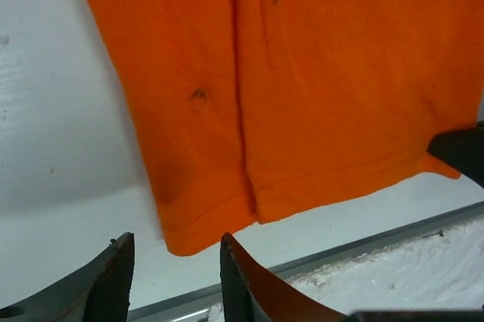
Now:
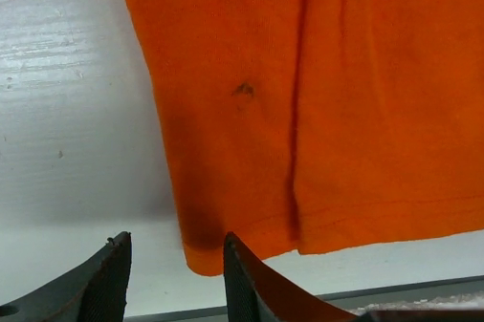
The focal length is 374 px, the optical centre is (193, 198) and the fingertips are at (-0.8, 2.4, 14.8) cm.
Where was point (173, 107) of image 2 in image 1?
[145, 116]
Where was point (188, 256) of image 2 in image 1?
[168, 241]
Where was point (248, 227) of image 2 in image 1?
[215, 209]
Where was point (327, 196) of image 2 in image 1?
[274, 173]
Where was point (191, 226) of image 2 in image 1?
[169, 214]
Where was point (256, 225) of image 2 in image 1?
[222, 206]
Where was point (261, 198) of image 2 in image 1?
[222, 181]
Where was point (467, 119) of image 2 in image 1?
[366, 99]
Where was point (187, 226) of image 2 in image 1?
[165, 215]
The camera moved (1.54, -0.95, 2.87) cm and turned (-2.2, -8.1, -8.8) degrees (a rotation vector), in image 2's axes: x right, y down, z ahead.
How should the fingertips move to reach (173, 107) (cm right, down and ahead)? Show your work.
Match in image 1: (145, 116)
Lens distortion: small
Corrected for the turn = (145, 116) rotated by (2.2, 8.1, 8.8) degrees = (212, 99)
Disparity in x = 212 − 173 = 39 px
Pixels from centre = 212 − 193 = 19 px
Depth = (focal length × move right − pixels from centre × move ahead) ÷ disparity = (374 × 1.54 − 19 × 2.87) ÷ 39 = (575.96 − 54.53) ÷ 39 = 521.43 ÷ 39 = 13.4 cm
Right of the camera = (x − centre x) × depth ÷ focal length = (173 − 193) × 13.4 ÷ 374 = -0.7 cm
Down from the camera = (y − centre y) × depth ÷ focal length = (107 − 198) × 13.4 ÷ 374 = -3.3 cm
Offset = (right, down, depth) − fingertips = (-0.7, -3.3, 13.4) − (-0.8, 2.4, 14.8) = (0.1, -5.7, -1.4) cm
Between the fingers? no
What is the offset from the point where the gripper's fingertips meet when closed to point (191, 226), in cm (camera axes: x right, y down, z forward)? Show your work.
Match in image 1: (169, 214)
Lens distortion: small
Corrected for the turn = (169, 214) rotated by (2.2, 8.1, 8.8) degrees = (221, 200)
Disparity in x = 221 − 191 = 30 px
Pixels from centre = 221 − 193 = 28 px
Depth = (focal length × move right − pixels from centre × move ahead) ÷ disparity = (374 × 1.54 − 28 × 2.87) ÷ 30 = (575.96 − 80.36) ÷ 30 = 495.6 ÷ 30 = 16.5 cm
Right of the camera = (x − centre x) × depth ÷ focal length = (191 − 193) × 16.5 ÷ 374 = -0.1 cm
Down from the camera = (y − centre y) × depth ÷ focal length = (226 − 198) × 16.5 ÷ 374 = 1.2 cm
Offset = (right, down, depth) − fingertips = (-0.1, 1.2, 16.5) − (-0.8, 2.4, 14.8) = (0.7, -1.2, 1.7) cm
Between the fingers? no
